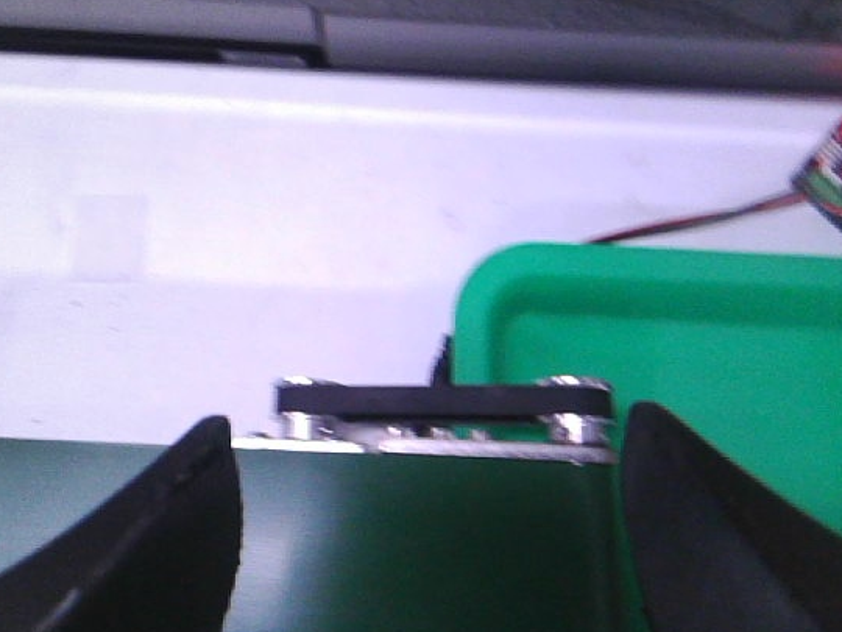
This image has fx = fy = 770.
What's the lateral misalignment of the green tray seen at (792, 359) relative to the jaws in millimetres? No need to be exact.
=> right by 153
Tool tip moves 100 millimetres along its heading. Still short of the green tray seen at (792, 359) afterwards?
=> yes
